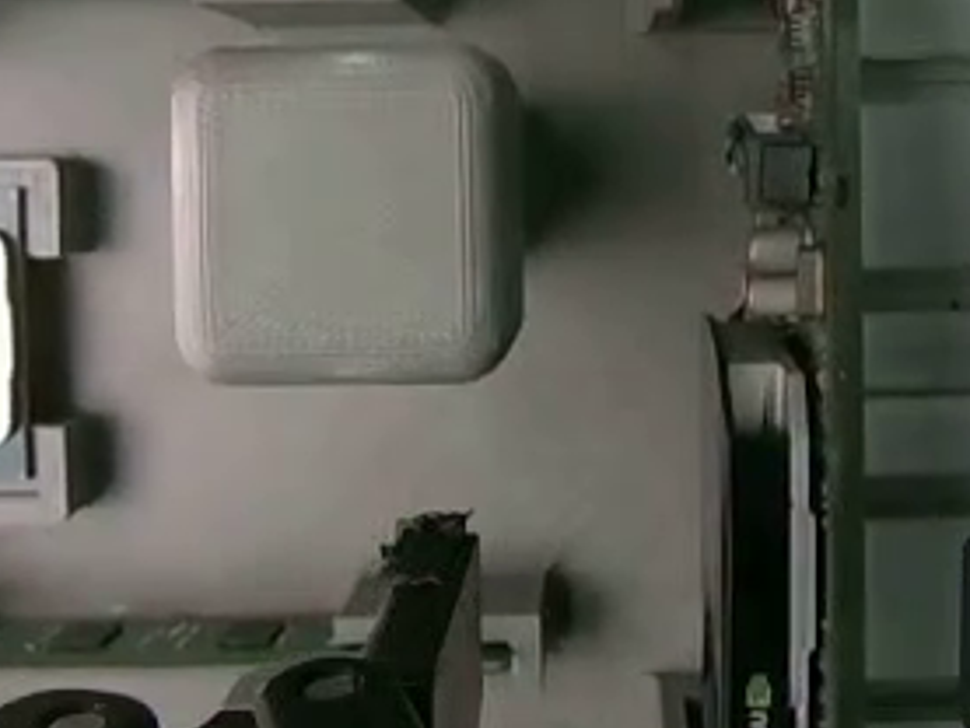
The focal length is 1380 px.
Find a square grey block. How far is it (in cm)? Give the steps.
Pixel: (344, 204)
Opposite edges: (173, 208), (523, 208)
Size in pixels = 523 - 173 = 350 px
Actual size ~ 3.0 cm
Distance from the camera = focal length * actual size / size in pixels = 1380 * 3.0 / 350 = 11.8 cm
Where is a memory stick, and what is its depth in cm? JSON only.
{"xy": [54, 635], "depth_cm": 24.9}
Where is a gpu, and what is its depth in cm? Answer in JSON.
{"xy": [761, 460], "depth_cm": 18.3}
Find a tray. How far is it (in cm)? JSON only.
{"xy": [579, 183], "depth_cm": 25.8}
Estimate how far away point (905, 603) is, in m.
0.264
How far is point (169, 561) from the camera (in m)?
0.257
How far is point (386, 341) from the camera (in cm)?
11.6
